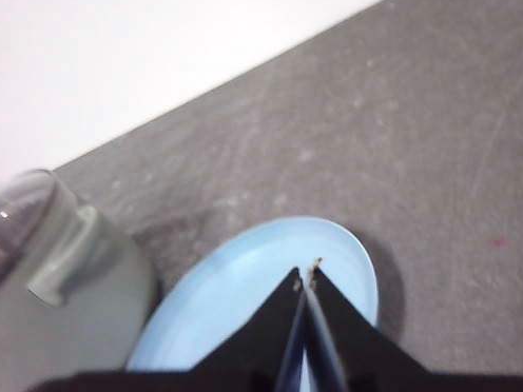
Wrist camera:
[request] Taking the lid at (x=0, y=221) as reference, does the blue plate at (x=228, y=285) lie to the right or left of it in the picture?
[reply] right
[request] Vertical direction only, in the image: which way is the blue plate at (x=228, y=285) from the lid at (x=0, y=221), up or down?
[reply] down
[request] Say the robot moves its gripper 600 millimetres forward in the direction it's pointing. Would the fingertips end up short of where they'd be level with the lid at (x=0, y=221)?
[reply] No.
